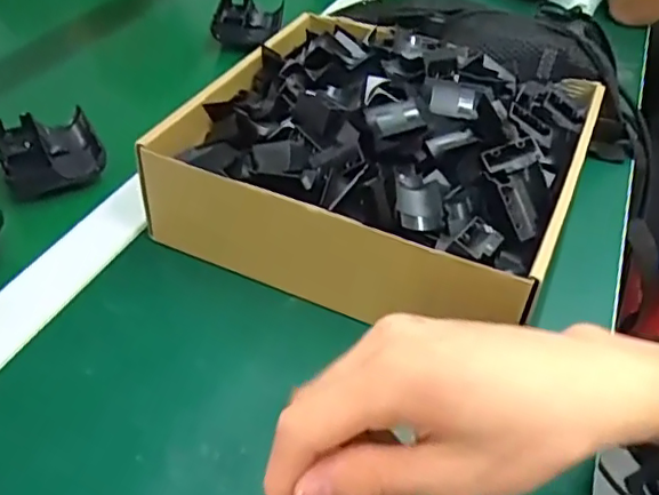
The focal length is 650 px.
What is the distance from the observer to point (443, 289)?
0.333 meters

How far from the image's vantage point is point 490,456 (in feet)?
0.769

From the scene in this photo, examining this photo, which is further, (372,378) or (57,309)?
(57,309)

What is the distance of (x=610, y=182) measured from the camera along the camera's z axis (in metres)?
0.529

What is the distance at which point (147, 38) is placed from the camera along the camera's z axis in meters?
1.243

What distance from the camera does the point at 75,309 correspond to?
1.244 ft

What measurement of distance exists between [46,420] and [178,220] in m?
0.133

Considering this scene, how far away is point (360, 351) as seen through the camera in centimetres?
25.0

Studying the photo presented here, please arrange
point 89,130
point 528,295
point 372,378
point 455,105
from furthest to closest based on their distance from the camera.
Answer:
point 89,130 → point 455,105 → point 528,295 → point 372,378

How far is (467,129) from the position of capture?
0.393 metres

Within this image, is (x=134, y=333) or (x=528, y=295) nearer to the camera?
(x=528, y=295)

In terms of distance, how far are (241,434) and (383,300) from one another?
102 millimetres

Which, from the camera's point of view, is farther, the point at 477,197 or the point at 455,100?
the point at 455,100

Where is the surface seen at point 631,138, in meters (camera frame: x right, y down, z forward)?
(0.247, -0.089, 0.531)

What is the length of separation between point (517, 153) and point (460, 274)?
0.095 metres

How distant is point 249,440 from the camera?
0.317 m

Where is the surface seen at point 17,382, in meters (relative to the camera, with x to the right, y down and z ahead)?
(-0.161, 0.070, 0.338)

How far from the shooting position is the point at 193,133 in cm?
42.7

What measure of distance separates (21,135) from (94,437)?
0.268 meters

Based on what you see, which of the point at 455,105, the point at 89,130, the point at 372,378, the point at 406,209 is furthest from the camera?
the point at 89,130

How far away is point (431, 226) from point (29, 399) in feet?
0.731

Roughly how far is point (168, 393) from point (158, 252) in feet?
0.360

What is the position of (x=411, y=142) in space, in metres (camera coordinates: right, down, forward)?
(0.048, -0.061, 0.376)
